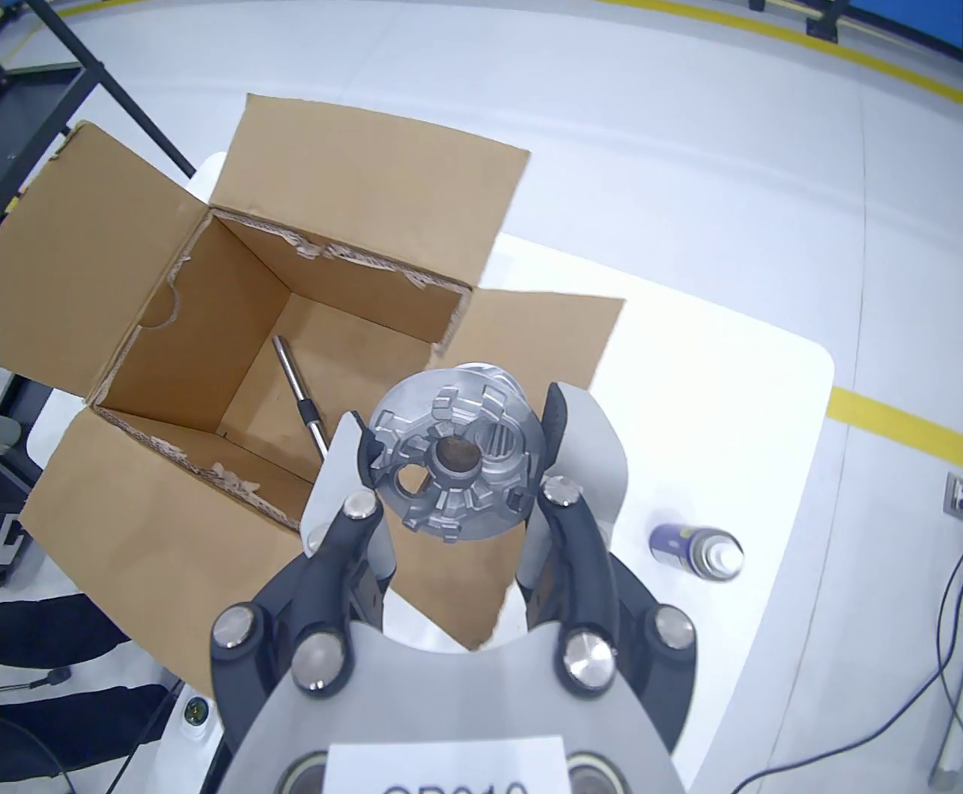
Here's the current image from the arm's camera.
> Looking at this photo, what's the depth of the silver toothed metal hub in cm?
The silver toothed metal hub sits about 13.2 cm away.
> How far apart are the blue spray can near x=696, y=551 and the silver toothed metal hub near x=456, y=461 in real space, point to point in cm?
My estimate is 27.1 cm.
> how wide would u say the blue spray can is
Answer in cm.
The blue spray can: about 4.0 cm.
